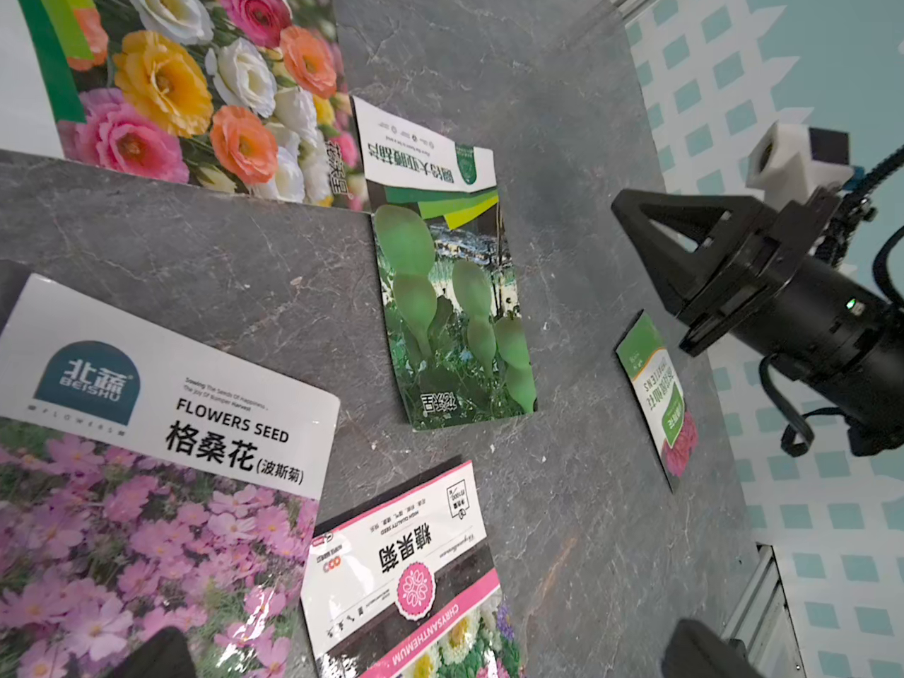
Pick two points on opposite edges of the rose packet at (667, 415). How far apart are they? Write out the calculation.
Physical size ≈ 14.5 cm
Edges: (632, 326), (687, 464)
Apparent size = sqrt((687 - 632)^2 + (464 - 326)^2) = 149 px
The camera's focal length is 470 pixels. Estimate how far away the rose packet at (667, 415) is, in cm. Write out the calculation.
Distance = focal length * physical size / apparent size = 470 * 14.5 / 149 = 45.7 cm
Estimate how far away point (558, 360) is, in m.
0.359
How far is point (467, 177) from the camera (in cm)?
32.3
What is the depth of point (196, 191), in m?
0.192
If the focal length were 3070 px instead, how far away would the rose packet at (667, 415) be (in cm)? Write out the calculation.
Distance = focal length * physical size / apparent size = 3070 * 14.5 / 149 = 298.8 cm
